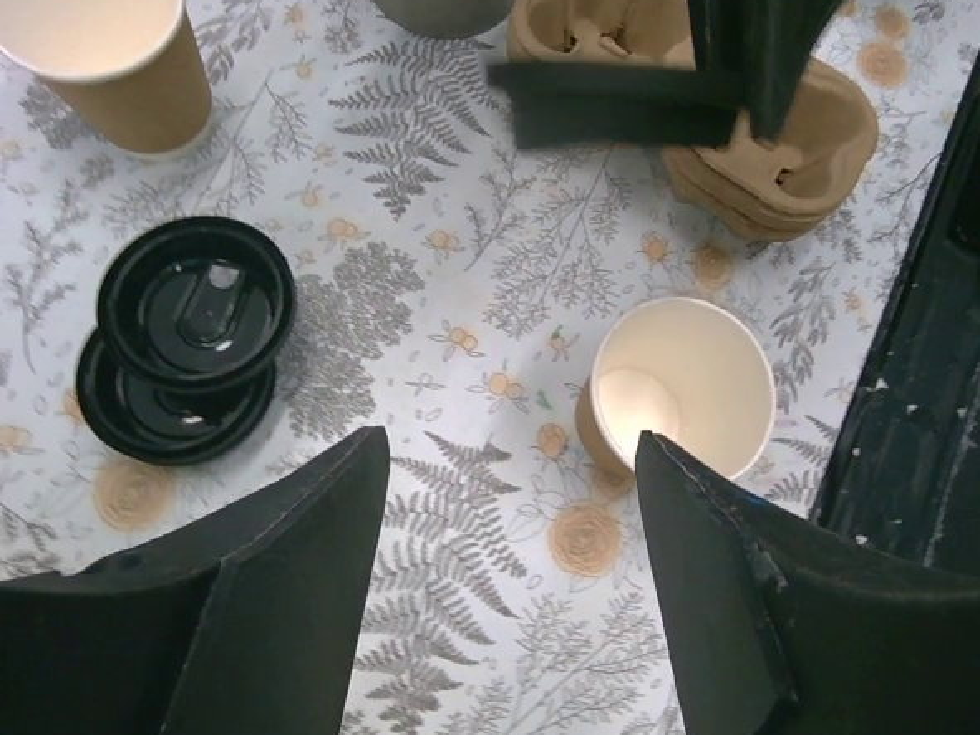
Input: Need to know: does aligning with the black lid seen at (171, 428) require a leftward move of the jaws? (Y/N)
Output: Y
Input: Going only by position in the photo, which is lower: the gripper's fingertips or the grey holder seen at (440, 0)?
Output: the gripper's fingertips
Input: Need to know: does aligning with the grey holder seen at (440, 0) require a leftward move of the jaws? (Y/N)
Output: Y
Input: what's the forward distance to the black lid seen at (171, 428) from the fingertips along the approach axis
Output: roughly 10 centimeters
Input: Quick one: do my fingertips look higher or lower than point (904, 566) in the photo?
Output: higher
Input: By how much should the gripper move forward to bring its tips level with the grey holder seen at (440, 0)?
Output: roughly 34 centimeters
